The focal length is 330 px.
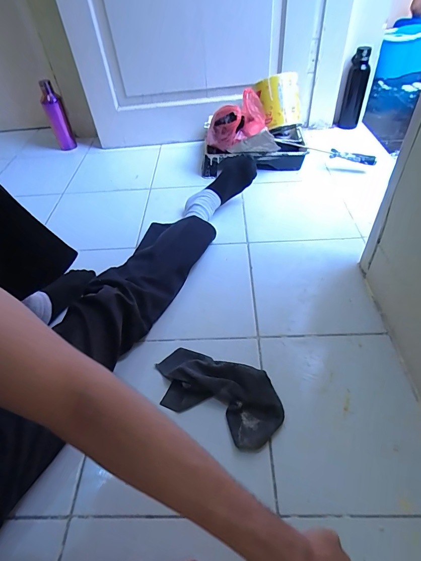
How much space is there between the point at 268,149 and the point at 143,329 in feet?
2.334

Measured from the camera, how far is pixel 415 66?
175.4cm

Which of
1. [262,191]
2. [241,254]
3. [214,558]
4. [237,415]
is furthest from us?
[262,191]

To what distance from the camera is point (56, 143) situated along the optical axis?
1.501 meters

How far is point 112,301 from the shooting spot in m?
0.586

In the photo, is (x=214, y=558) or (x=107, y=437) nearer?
(x=107, y=437)

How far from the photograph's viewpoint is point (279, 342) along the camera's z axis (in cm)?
65.8

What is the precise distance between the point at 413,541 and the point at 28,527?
529 millimetres

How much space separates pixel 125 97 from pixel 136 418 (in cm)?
122.8

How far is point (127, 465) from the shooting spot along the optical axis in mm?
297

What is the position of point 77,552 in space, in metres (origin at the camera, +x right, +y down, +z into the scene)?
(-0.182, 0.373, 0.452)

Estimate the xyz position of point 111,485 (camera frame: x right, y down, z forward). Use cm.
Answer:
(-14.8, 30.6, 49.2)

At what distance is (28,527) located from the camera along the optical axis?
47.1 cm

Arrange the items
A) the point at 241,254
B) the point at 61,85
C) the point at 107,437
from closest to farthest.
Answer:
the point at 107,437 < the point at 241,254 < the point at 61,85

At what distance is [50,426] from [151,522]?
284 mm

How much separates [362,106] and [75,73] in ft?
3.776

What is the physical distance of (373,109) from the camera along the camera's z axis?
1.765 meters

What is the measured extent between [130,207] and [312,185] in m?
0.603

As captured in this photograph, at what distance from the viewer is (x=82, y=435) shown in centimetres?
29.2

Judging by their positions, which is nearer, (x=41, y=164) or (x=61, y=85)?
(x=61, y=85)

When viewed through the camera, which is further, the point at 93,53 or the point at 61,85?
the point at 61,85

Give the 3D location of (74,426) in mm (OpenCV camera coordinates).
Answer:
(-119, 128, 289)

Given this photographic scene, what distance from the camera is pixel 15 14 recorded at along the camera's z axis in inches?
44.74
